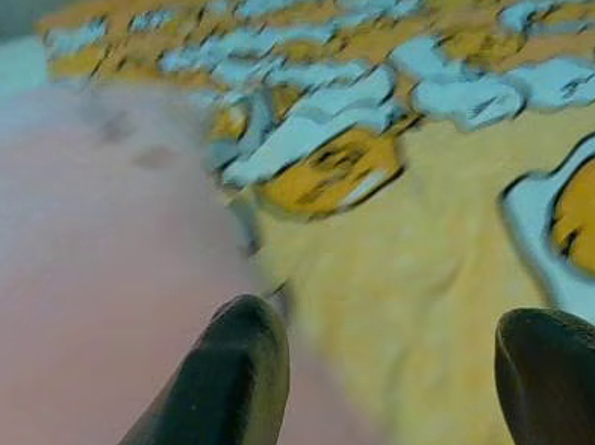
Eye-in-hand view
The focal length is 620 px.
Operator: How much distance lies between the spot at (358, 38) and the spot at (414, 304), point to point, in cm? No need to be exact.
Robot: 56 centimeters
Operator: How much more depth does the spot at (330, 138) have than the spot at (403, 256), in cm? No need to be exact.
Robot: 16 centimeters
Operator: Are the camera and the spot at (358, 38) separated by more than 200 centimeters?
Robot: Nope
